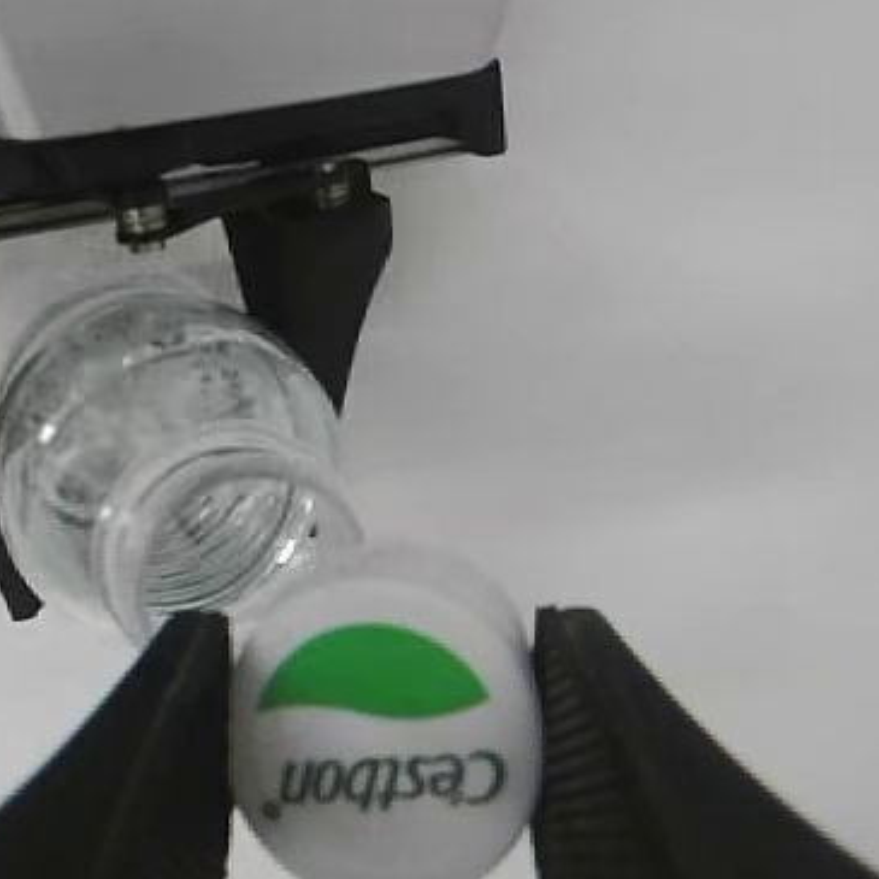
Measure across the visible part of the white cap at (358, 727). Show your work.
Actual size ≈ 2.7 cm
Opposite edges: (232, 727), (538, 727)
Size in the image = 538 − 232 = 306 px
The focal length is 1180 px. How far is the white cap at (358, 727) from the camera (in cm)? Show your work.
Depth = focal length × actual size / size in the image = 1180 × 2.7 / 306 = 10.4 cm
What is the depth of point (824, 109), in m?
0.32
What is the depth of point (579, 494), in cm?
32.6
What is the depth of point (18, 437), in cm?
19.2
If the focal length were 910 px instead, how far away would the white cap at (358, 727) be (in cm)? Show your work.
Depth = focal length × actual size / size in the image = 910 × 2.7 / 306 = 8.0 cm
